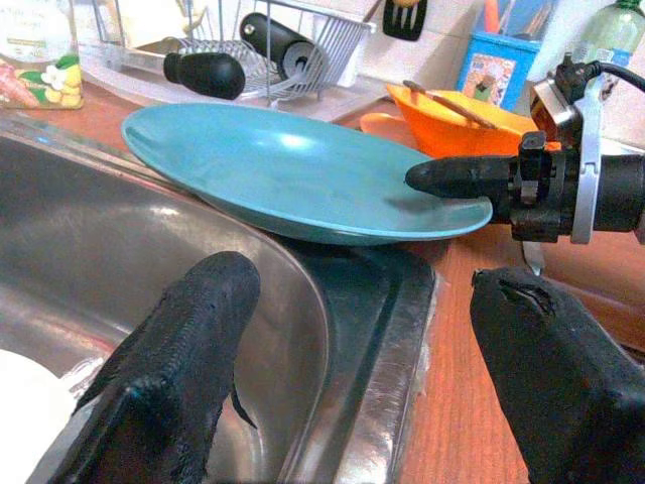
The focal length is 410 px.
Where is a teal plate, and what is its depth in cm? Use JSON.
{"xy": [298, 176], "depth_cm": 31.2}
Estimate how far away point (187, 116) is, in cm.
28.7
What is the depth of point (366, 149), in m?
0.356
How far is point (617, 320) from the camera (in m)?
0.265
